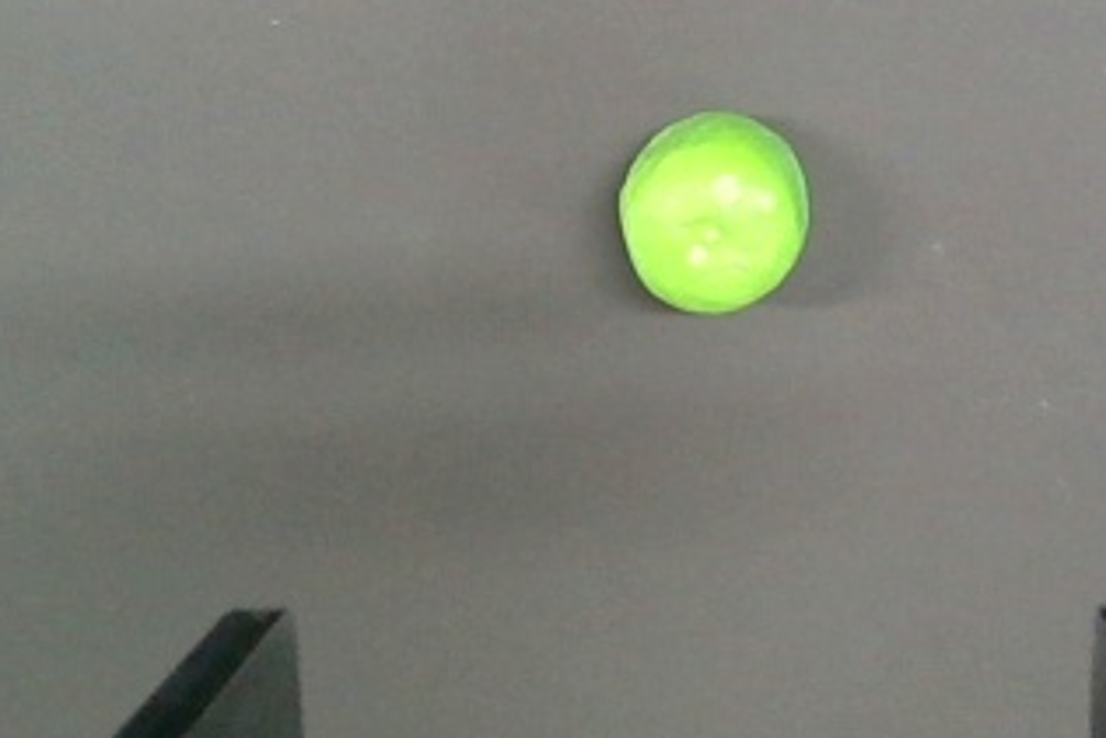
Input: how wide the apple at [712, 211] is?
Output: 7.5 cm.
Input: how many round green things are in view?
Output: There is one round green thing in view.
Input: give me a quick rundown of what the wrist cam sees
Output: A round, bright green object sits on a plain grey surface, right of centre in the upper half of the view. Dark gripper fingers poke in at the bottom left and bottom right edges. Nothing else is on the surface apart from a few tiny specks.
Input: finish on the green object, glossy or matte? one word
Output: Glossy
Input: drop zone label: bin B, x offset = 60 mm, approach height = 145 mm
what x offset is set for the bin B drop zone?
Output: The x offset for bin B is 60 mm.
